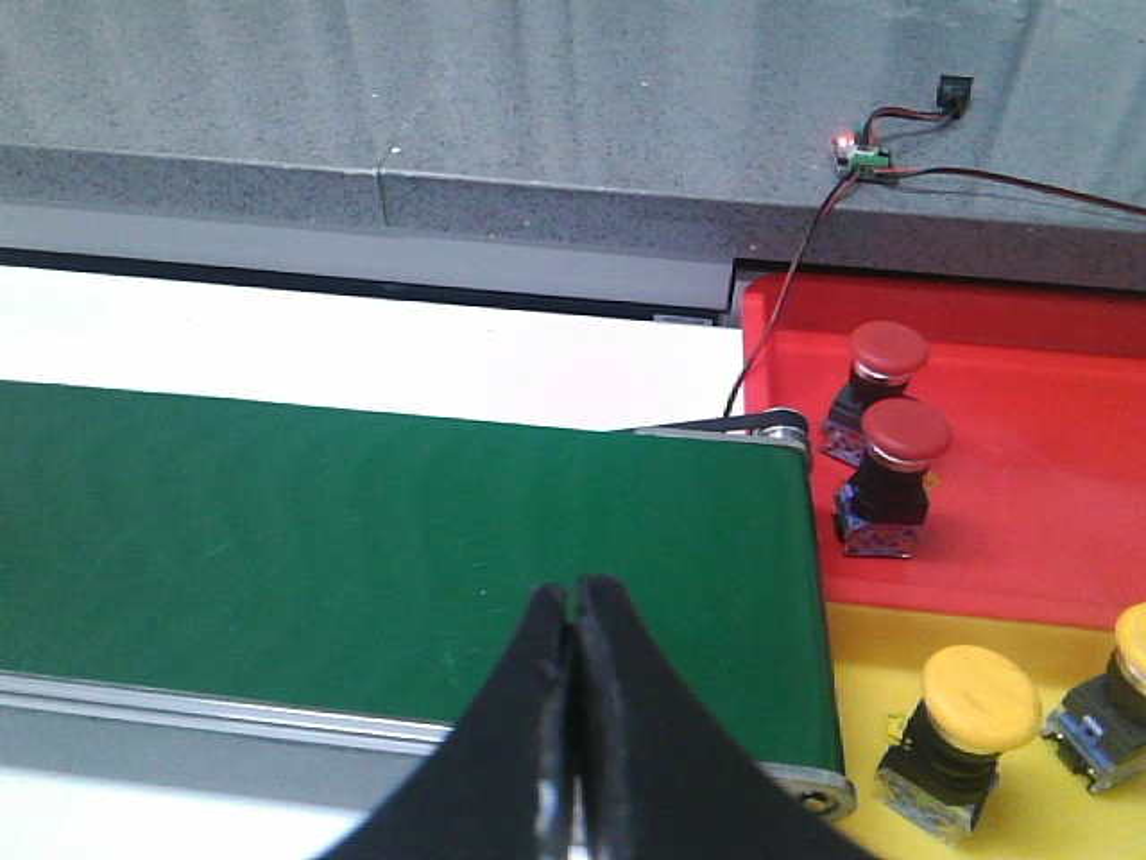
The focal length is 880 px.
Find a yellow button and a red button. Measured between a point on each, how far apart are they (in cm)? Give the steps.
Yellow button: at (980, 699), depth: about 29.5 cm
Red button: at (892, 350), depth: about 43.5 cm
Gap across the image: about 12.7 cm
Depth gap = 43.5 - 29.5 = 14.0 cm
Total distance = sqrt(gap across the image^2 + depth gap^2) = sqrt(12.7^2 + 14.0^2) = 18.9 cm
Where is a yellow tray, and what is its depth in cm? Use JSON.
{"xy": [1041, 814], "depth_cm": 34.4}
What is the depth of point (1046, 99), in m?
0.633
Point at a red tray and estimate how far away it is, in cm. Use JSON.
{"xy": [1035, 371], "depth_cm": 54.4}
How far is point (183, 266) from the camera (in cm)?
61.9
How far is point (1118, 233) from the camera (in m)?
0.493
